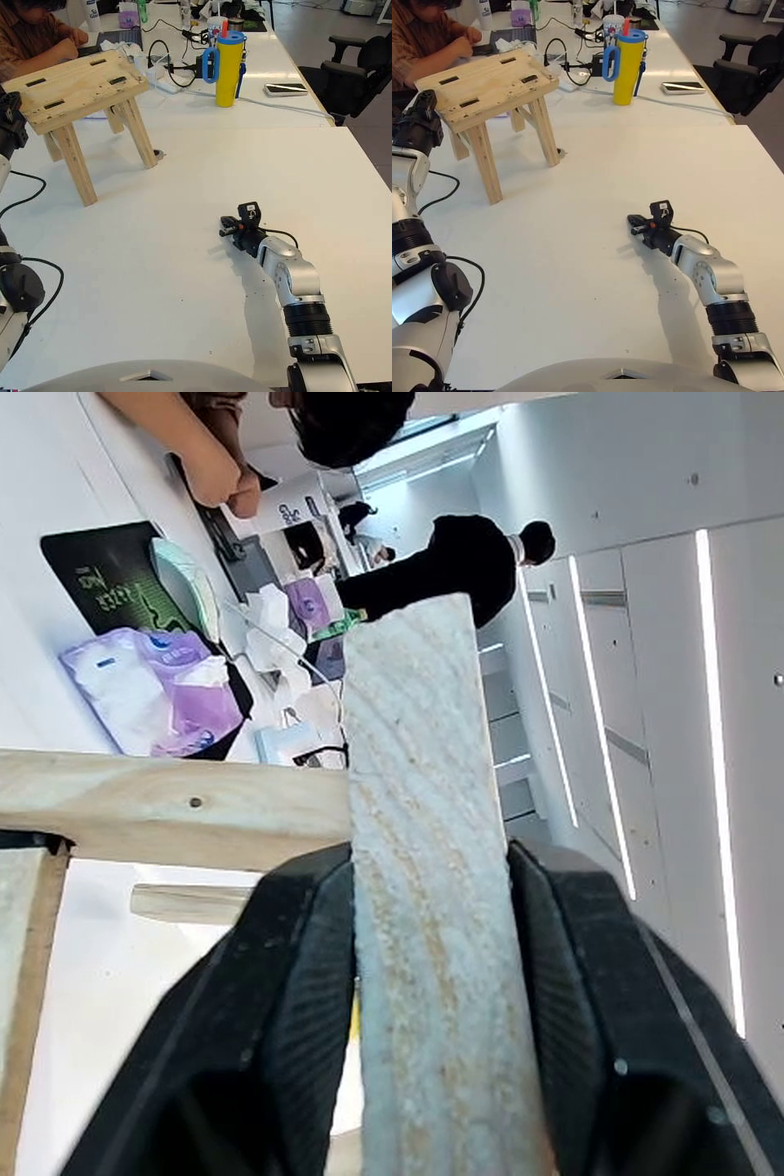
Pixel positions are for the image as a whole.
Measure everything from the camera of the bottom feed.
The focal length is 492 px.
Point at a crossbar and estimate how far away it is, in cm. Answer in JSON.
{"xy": [127, 811], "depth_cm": 11.6}
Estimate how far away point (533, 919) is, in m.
0.071
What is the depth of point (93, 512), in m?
0.438
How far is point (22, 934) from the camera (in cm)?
11.4
